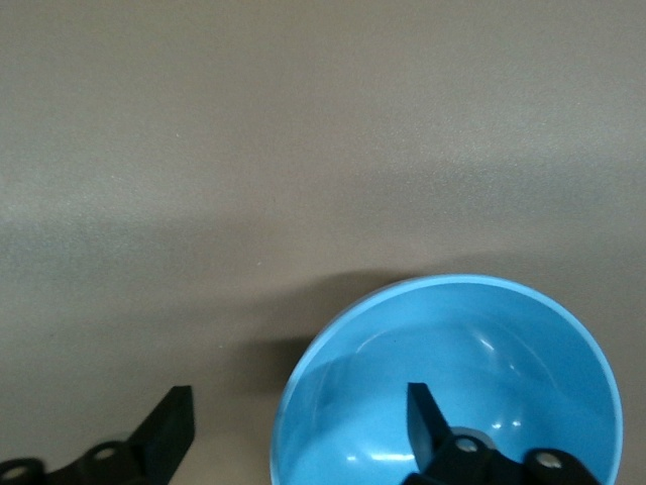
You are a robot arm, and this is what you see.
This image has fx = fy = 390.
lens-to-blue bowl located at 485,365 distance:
19.2 centimeters
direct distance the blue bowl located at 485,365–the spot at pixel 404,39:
16.1 centimeters
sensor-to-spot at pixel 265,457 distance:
20.2 centimeters
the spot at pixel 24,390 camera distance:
19.1 centimeters
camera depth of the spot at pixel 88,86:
17.7 centimeters
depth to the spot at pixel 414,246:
19.4 centimeters
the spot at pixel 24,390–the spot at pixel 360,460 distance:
16.9 centimeters
